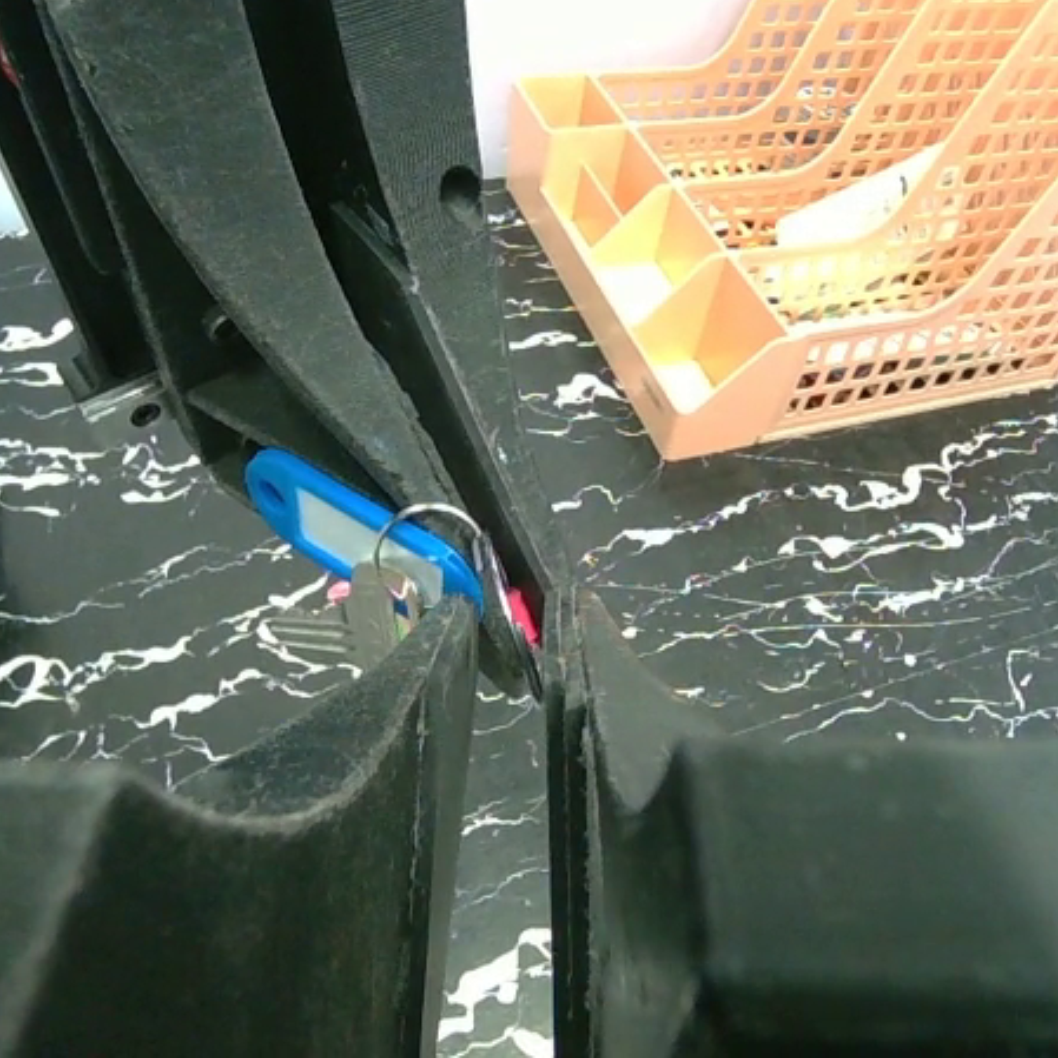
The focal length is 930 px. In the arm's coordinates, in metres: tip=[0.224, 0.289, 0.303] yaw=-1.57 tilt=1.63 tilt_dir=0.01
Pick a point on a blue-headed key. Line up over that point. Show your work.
Blue-headed key: pixel (342, 531)
Spot straight below the gripper: (507, 622)
Offset right in the picture ~ -0.029 m
Offset up in the picture ~ 0.017 m
Picture right, in the arm's axes = (cos(yaw), sin(yaw)) = (cos(-1.57), sin(-1.57)) = (0.001, -1.000)
Picture up, in the arm's axes = (-sin(yaw), cos(yaw)) = (1.000, 0.001)
Move = offset right * picture right + offset up * picture up = -0.029 * (0.001, -1.000) + 0.017 * (1.000, 0.001) = (0.017, 0.029) m
Goal = tip + move = (0.224, 0.289) + (0.017, 0.029) = (0.241, 0.318) m
Distance to move = sqrt(0.017**2 + 0.029**2) = 0.034 m
Already lined up (within 0.02 m)? 0.034 >= 0.02, so no
